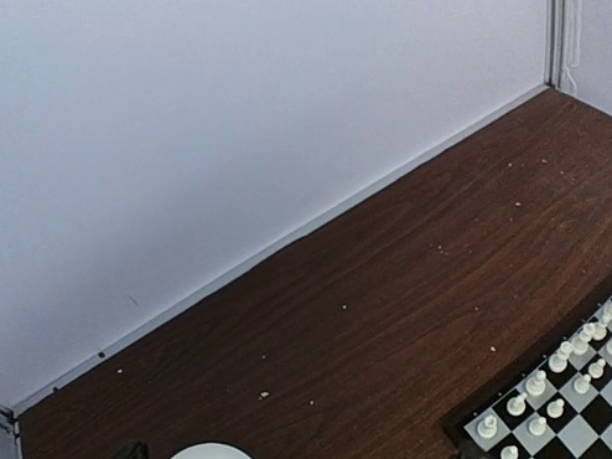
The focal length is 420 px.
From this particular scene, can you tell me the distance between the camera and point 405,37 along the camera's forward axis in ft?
1.758

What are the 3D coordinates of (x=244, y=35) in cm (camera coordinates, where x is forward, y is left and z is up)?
(43.0, 6.7, 21.7)

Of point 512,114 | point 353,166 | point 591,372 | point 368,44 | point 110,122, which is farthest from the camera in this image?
point 512,114

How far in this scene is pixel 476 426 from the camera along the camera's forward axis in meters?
0.333

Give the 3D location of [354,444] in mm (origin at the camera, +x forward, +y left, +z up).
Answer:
(368, -49, -209)

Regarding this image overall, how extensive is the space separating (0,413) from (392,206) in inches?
26.79

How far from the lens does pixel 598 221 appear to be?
1.534 ft

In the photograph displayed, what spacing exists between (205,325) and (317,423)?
0.204 m

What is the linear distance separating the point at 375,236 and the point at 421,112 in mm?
224

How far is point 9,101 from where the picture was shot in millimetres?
334

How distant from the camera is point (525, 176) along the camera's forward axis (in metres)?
0.558

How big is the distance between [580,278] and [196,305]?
0.494 metres

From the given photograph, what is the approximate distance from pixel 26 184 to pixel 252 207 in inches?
11.45

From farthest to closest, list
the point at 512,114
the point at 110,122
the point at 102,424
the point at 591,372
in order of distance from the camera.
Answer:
the point at 512,114 → the point at 102,424 → the point at 110,122 → the point at 591,372

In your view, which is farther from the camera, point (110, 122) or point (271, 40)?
point (271, 40)

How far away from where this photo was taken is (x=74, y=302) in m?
0.487

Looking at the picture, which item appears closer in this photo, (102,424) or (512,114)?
(102,424)

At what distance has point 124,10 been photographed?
1.156 ft

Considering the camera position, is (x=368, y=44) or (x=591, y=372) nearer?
(x=591, y=372)

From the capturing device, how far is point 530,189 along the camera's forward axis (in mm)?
539

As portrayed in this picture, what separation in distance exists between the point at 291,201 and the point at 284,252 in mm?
72

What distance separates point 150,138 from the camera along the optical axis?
0.438 m

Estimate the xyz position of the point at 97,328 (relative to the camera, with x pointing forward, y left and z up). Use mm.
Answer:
(524, 293, -136)
